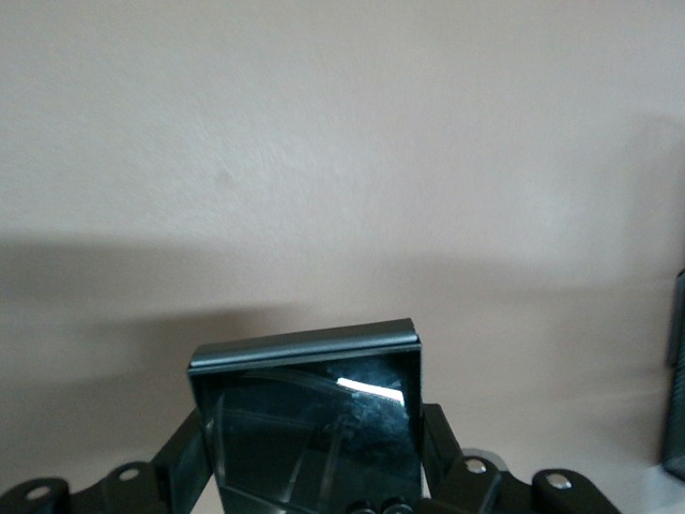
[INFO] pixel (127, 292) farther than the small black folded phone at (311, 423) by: 65 millimetres
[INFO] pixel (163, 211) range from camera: 206 millimetres
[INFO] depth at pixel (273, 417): 137 millimetres
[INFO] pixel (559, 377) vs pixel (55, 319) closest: Pixel (55, 319)
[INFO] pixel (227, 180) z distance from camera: 216 millimetres
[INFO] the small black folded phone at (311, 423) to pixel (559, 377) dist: 265 millimetres
